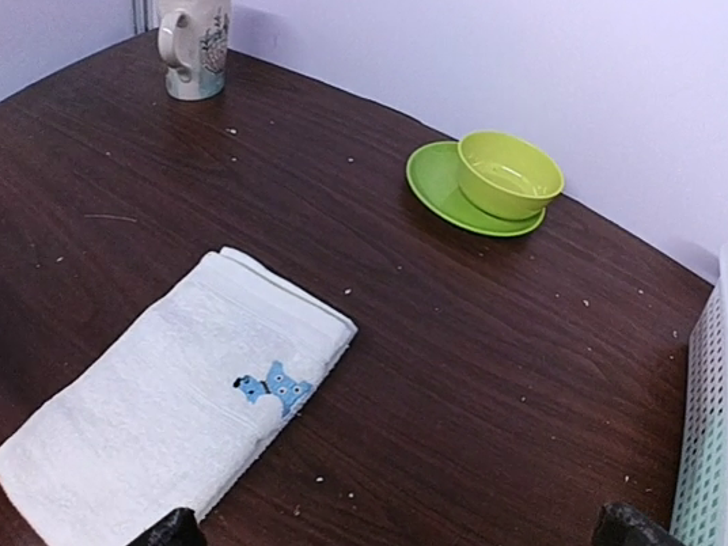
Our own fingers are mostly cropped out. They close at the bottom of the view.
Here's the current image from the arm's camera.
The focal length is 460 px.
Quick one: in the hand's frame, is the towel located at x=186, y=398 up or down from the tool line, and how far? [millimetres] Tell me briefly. It's 81 millimetres down.
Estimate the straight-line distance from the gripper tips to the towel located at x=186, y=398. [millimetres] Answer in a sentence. The towel located at x=186, y=398 lies roughly 219 millimetres from the fingertips.
